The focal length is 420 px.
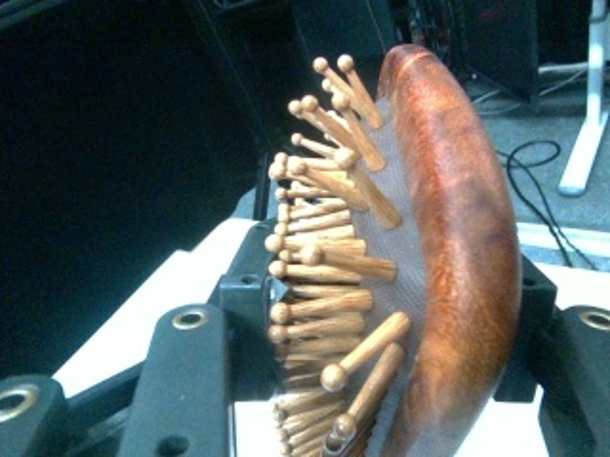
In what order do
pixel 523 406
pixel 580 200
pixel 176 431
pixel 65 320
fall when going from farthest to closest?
1. pixel 580 200
2. pixel 65 320
3. pixel 523 406
4. pixel 176 431

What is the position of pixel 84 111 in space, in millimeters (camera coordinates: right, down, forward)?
(-565, -302, 1093)

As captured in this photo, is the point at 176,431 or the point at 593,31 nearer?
the point at 176,431

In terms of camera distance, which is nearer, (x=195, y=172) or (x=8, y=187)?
(x=8, y=187)

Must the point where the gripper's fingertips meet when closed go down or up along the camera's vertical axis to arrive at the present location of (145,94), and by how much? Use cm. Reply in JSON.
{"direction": "up", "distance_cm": 39.2}

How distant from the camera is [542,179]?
1.337 metres

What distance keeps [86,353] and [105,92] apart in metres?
0.848

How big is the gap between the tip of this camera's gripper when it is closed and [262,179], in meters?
1.442

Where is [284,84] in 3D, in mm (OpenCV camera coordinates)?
(-67, -495, 1427)

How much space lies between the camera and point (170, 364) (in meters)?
0.061

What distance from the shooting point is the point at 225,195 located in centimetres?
148.6

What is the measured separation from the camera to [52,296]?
1.083m

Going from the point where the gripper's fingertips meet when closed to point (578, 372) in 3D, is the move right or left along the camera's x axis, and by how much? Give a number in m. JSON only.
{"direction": "right", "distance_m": 0.026}

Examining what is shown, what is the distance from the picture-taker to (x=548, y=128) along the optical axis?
59.31 inches

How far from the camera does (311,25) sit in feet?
3.963

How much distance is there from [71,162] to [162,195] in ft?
0.883

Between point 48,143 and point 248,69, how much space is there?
0.631m

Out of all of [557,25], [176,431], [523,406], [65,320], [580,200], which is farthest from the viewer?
[557,25]

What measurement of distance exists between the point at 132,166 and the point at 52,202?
22.8 centimetres

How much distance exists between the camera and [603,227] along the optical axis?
112.0cm

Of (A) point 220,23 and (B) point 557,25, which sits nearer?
(A) point 220,23

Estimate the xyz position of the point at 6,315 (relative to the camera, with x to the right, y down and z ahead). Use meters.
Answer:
(-0.706, 0.206, 1.015)

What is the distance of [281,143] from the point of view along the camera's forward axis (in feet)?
4.973

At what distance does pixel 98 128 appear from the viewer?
1.124 m

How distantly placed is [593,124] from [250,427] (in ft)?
5.078

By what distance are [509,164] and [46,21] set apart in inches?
56.69

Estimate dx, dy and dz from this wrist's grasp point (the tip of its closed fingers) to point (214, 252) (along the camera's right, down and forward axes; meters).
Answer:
(-0.140, 0.027, 0.474)
